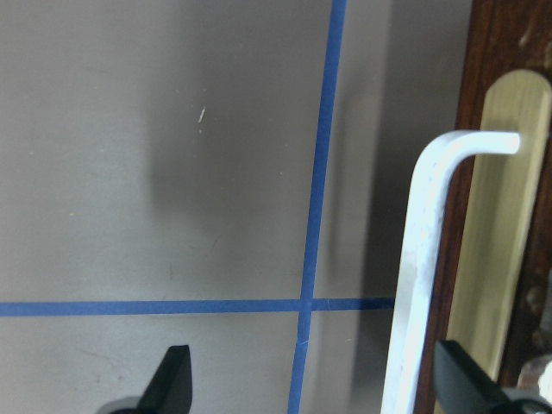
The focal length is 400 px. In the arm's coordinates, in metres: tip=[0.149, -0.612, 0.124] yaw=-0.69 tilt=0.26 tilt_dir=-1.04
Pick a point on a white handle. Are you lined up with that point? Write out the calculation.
White handle: pixel (423, 260)
Going straight down, the gripper lands at: (251, 253)
Gap right in the image ≈ 0.037 m
Gap up in the image ≈ 0.041 m
Image right, in the arm's axes = (cos(yaw), sin(yaw)) = (cos(-0.69), sin(-0.69)) = (0.771, -0.637)
Image up, in the arm's axes = (-sin(yaw), cos(yaw)) = (0.637, 0.771)
Move = gap right × image right + gap up × image up = 0.037 × (0.771, -0.637) + 0.041 × (0.637, 0.771) = (0.055, 0.008) m
Goal = tip + move = (0.149, -0.612) + (0.055, 0.008) = (0.204, -0.604) m
Distance to move = √(0.055² + 0.008²) = 0.056 m
Lined up (within 0.02 m)? 0.056 ≥ 0.02, so no
